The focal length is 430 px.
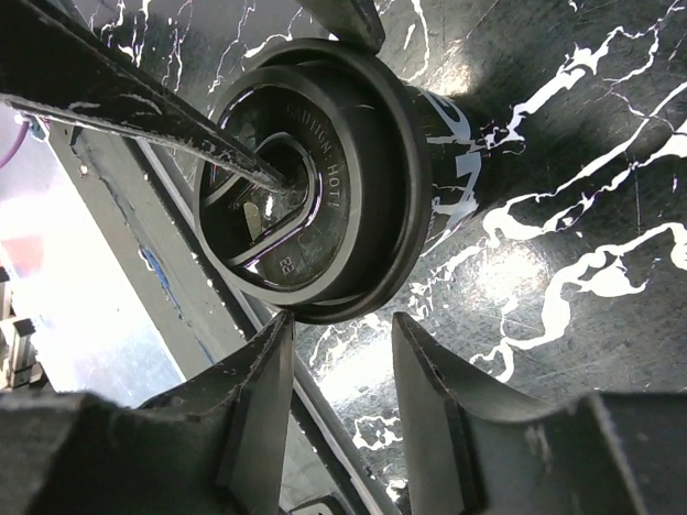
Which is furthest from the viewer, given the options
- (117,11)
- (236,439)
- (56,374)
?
(56,374)

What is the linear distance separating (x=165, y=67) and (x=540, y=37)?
0.883ft

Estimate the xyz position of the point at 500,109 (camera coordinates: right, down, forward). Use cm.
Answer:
(6.8, -6.5, 18.7)

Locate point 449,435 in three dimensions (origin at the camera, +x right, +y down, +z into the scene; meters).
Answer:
(0.016, 0.026, 0.063)

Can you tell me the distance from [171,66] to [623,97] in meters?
0.296

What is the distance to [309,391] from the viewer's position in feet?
1.046

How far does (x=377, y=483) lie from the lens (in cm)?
29.8

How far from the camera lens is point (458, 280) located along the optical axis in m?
0.220

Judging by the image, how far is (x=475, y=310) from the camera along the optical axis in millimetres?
218

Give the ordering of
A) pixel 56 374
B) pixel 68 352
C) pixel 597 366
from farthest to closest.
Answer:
pixel 56 374
pixel 68 352
pixel 597 366

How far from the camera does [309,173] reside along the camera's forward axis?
12.2cm

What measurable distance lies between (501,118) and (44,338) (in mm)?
778

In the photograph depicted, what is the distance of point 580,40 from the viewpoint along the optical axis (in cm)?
16.3

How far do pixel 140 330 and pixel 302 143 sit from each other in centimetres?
40.9

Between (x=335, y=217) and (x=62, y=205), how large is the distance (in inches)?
20.13

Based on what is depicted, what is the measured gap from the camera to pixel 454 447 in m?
0.060

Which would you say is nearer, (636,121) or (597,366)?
(636,121)

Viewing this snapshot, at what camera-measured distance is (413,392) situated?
96mm

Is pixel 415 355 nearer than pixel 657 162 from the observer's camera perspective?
Yes

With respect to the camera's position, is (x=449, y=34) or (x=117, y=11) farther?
(x=117, y=11)

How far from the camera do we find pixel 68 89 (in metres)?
0.075

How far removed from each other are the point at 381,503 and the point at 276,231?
25.2 centimetres

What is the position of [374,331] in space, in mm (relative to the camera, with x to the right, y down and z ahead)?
(19, 45, 263)
